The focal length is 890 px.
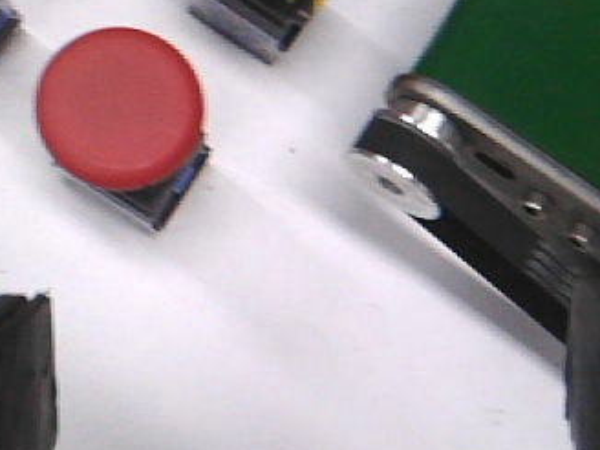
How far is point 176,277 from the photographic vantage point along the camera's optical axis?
27.3 centimetres

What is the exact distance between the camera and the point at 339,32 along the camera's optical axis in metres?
0.292

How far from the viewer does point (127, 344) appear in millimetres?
268

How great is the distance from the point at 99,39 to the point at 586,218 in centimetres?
12.6

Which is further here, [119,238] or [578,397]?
[119,238]

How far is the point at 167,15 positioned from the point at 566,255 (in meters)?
0.144

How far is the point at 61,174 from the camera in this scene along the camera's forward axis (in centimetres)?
27.3

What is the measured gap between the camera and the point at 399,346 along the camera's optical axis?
279 mm

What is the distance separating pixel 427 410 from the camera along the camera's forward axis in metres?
0.278

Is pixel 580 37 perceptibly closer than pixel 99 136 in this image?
No

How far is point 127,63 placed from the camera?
0.675 ft

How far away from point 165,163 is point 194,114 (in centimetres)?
1.3

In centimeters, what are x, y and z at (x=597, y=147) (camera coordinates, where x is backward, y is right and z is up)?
(-22.1, 7.4, 1.9)

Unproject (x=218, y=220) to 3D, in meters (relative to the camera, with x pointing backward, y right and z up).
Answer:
(-0.277, -0.025, 0.001)

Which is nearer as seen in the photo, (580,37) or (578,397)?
(578,397)

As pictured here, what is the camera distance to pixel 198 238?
0.903 feet

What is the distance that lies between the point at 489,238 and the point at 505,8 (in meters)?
0.059
